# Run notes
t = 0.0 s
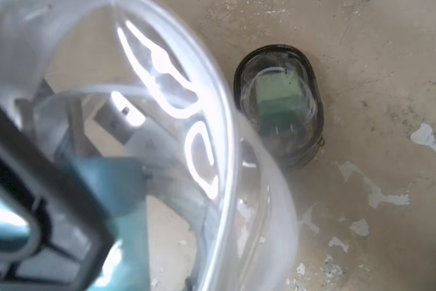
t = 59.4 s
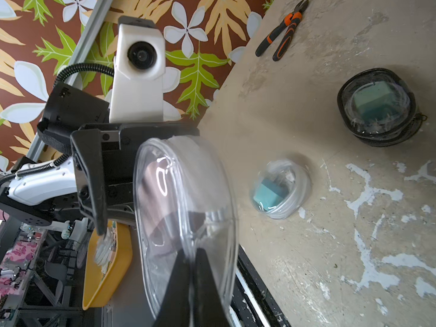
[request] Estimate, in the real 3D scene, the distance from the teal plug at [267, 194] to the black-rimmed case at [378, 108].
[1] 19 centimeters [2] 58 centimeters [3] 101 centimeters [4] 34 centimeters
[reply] 1
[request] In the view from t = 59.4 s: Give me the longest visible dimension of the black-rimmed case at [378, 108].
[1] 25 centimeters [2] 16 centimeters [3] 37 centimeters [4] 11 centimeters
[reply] 4
